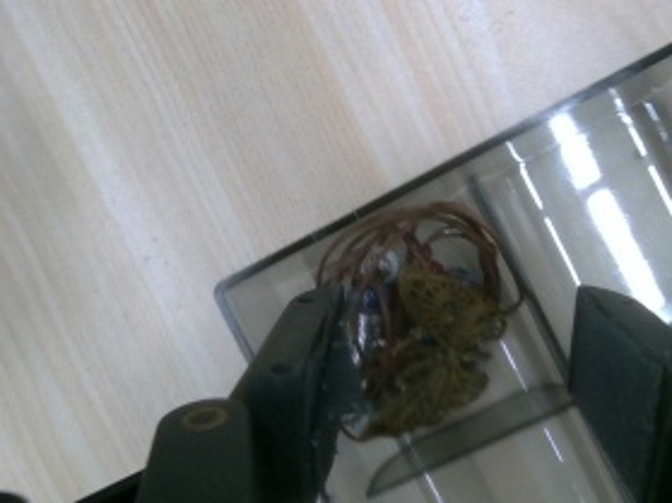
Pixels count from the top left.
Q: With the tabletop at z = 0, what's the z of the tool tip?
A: 42 millimetres
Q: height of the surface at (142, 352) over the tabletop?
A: 0 millimetres
